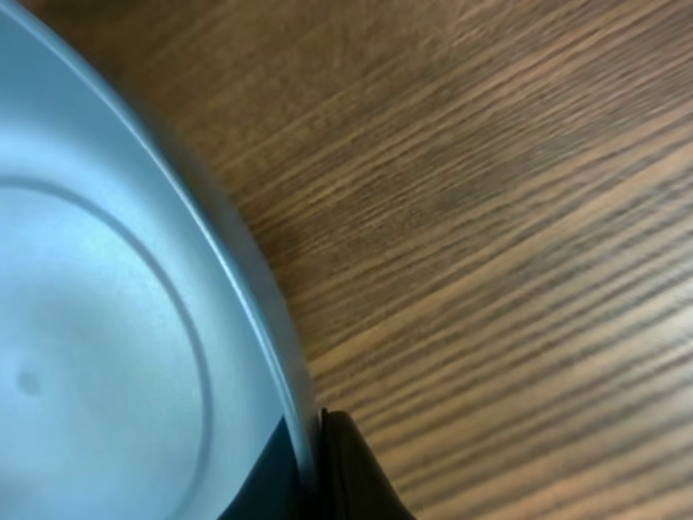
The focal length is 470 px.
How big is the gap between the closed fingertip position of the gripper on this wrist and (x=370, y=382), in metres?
0.032

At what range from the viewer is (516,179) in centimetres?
11.3

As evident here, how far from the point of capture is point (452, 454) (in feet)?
0.412

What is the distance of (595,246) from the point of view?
0.113 m

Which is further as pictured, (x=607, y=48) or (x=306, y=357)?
(x=306, y=357)

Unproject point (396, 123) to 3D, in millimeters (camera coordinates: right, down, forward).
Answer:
(12, -33, 114)

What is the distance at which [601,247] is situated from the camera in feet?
0.369

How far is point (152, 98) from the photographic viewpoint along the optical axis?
4.78 inches

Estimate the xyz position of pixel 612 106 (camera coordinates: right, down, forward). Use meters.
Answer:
(0.060, -0.035, 0.108)

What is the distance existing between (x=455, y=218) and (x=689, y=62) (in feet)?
0.195

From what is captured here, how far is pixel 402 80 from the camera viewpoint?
0.112 m

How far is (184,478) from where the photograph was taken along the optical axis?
129 millimetres

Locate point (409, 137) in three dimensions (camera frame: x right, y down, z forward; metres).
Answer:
(0.015, -0.030, 0.114)

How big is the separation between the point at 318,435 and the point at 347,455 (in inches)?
0.43

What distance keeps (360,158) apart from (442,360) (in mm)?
56

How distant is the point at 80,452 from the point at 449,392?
0.357ft

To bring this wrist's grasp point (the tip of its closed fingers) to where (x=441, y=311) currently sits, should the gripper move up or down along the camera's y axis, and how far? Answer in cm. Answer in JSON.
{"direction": "up", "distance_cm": 2.2}

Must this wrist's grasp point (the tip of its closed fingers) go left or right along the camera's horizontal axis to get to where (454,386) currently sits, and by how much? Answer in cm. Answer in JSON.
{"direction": "right", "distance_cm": 3.2}

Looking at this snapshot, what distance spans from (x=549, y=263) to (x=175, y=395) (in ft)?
0.337

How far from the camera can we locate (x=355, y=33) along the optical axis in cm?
11.2

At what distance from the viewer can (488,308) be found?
118 mm

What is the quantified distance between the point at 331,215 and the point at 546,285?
55 millimetres

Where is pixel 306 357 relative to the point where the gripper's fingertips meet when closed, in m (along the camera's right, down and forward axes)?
(-0.007, -0.008, 0.032)
